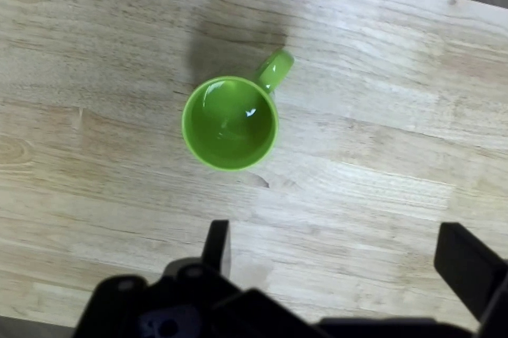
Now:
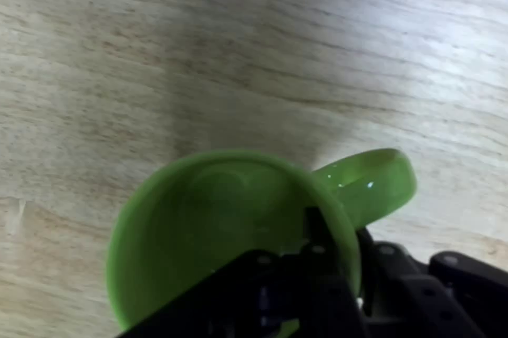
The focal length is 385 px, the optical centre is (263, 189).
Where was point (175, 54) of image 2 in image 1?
[163, 17]
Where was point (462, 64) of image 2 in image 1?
[324, 17]
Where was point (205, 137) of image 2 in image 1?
[184, 65]
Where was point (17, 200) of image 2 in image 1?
[78, 108]
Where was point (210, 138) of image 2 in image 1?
[187, 65]
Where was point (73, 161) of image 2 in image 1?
[109, 83]
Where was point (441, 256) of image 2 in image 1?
on the gripper
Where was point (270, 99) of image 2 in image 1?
[219, 41]
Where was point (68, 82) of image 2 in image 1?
[103, 35]
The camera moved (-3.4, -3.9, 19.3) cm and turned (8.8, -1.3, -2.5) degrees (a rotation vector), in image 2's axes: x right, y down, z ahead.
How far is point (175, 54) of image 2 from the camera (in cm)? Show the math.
Same point in image 1: (163, 17)
Lens distortion: small
With the camera's turn undone = (163, 17) rotated by (-8.8, 1.3, 2.5) degrees = (183, 81)
Parallax in y = 81 − 54 = 27 px
Pixels from centre = 81 − 189 = -108 px
Depth = (focal length × move down − pixels from centre × move ahead) / parallax = (385 × (-3.9) − (-108) × 19.3) / 27 = (-1501.5 − (-2084.4)) / 27 = 582.9 / 27 = 21.6 cm
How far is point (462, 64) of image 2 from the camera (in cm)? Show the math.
Same point in image 1: (324, 17)
Lens distortion: small
With the camera's turn undone = (324, 17) rotated by (-8.8, 1.3, 2.5) degrees = (335, 86)
Parallax in x = 335 − 462 = -127 px
Pixels from centre = 335 − 263 = 72 px
Depth = (focal length × move right − pixels from centre × move ahead) / parallax = (385 × (-3.4) − 72 × 19.3) / (-127) = (-1309 − 1389.6) / (-127) = -2698.6 / (-127) = 21.2 cm
